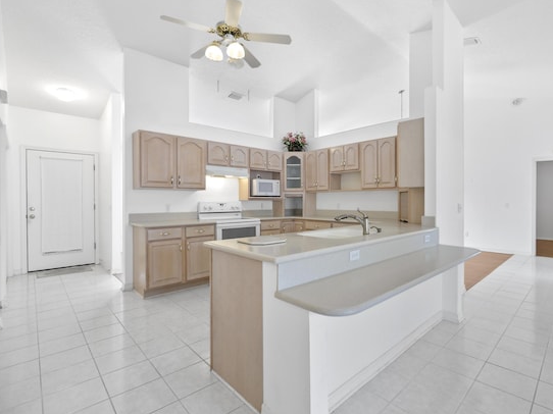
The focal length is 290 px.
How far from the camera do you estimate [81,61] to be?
417 centimetres

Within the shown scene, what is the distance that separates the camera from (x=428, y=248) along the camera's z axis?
8.66 feet

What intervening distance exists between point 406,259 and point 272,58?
11.7 ft

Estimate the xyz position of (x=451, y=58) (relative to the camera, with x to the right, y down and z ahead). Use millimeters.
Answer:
(1993, -1690, 3135)

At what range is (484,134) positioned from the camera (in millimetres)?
6391

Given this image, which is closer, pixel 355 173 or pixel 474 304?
pixel 474 304

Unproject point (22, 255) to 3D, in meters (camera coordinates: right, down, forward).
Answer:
(-4.42, 0.84, 5.41)

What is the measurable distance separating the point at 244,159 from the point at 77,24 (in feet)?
8.69

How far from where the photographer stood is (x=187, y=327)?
293 cm

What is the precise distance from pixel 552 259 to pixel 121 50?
8.35 meters

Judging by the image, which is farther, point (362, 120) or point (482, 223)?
point (482, 223)

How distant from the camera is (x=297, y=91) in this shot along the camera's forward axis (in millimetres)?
5617

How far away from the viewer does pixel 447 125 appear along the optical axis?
3105 millimetres

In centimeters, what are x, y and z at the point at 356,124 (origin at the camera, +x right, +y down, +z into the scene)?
(152, -155, 531)

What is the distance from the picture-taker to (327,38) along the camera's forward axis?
3.81m

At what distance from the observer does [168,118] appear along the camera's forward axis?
4.47m

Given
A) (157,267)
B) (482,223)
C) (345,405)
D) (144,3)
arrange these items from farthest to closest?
1. (482,223)
2. (157,267)
3. (144,3)
4. (345,405)

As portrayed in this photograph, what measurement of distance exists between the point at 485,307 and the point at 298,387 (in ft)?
9.71

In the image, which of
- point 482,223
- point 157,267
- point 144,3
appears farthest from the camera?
point 482,223

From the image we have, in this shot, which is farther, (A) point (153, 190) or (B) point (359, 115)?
(B) point (359, 115)

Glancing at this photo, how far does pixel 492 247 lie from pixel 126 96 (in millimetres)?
7740

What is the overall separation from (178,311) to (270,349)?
6.96 feet

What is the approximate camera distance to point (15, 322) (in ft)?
10.4
